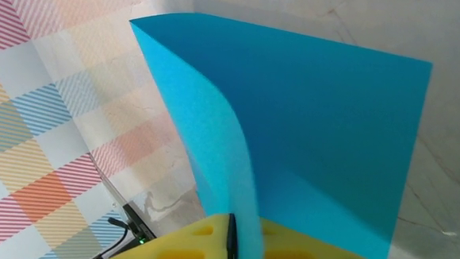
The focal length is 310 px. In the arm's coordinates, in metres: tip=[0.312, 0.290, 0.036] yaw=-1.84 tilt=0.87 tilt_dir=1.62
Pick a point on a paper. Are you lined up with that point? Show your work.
Paper: pixel (320, 135)
Spot straight below the gripper: (267, 202)
Gap right in the image ≈ 0.010 m
Gap up in the image ≈ 0.032 m
Image right, in the arm's axes = (cos(yaw), sin(yaw)) = (cos(-1.84), sin(-1.84)) = (-0.266, -0.964)
Image up, in the arm's axes = (-sin(yaw), cos(yaw)) = (0.964, -0.266)
Move = gap right * image right + gap up * image up = 0.010 * (-0.266, -0.964) + 0.032 * (0.964, -0.266) = (0.028, -0.018) m
Target = tip + move = (0.312, 0.290) + (0.028, -0.018) = (0.340, 0.272) m
Distance to move = sqrt(0.028^2 + (-0.018)^2) = 0.033 m
Lined up (within 0.02 m)? 0.033 >= 0.02, so no
